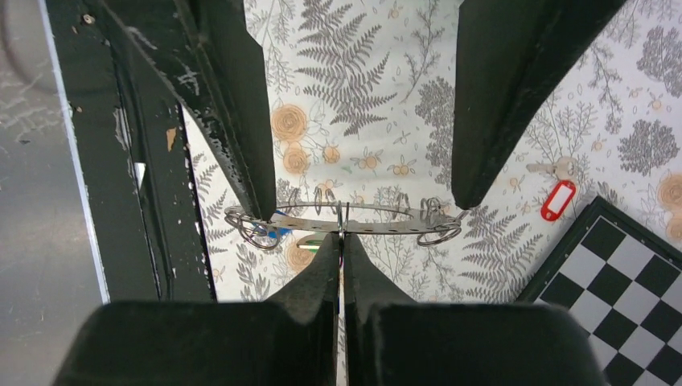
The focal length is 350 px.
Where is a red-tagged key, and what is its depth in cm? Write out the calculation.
Position in the image: (557, 199)
Edges: (546, 219), (570, 181)
Apparent size = √((570 - 546)² + (219 - 181)²) = 45 px
Actual size ≈ 4.8 cm
Depth = focal length × actual size / apparent size = 350 × 4.8 / 45 = 37.3 cm
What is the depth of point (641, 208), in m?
0.377
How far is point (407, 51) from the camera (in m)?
0.366
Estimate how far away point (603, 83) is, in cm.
36.5
